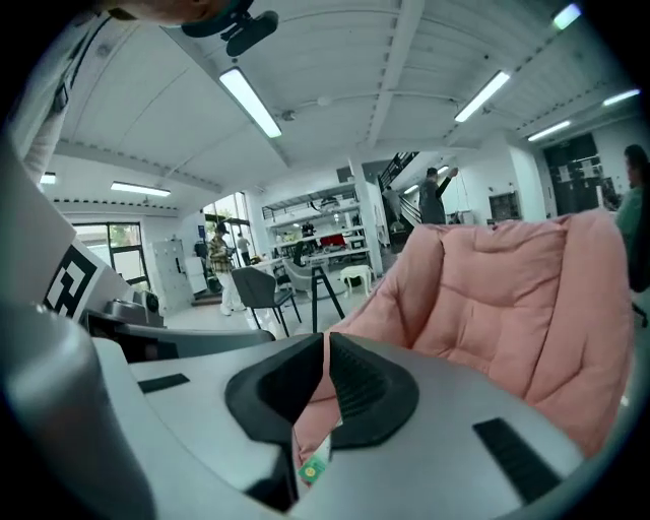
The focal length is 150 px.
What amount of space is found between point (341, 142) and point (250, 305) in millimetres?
3294

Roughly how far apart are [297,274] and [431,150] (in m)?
4.004

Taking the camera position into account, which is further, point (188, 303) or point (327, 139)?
point (188, 303)

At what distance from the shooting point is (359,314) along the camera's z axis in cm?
45.8

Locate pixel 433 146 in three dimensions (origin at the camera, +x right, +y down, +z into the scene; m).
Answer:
(2.418, -2.540, 2.640)

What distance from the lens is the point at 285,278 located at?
7.825ft

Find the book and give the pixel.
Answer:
(312, 467)

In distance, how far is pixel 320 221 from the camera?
3.004 metres

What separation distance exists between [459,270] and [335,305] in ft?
3.348

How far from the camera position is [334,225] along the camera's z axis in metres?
3.036

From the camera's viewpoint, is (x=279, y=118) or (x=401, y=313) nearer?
(x=401, y=313)

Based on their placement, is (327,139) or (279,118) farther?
(327,139)

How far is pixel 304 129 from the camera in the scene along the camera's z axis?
2.125 meters

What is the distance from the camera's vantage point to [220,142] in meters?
1.766

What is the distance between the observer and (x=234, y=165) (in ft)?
8.196

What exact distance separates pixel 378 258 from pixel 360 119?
2557mm

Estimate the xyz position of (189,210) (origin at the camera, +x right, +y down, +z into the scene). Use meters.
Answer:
(-3.677, -1.255, 3.188)

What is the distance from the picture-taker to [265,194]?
3.792 m
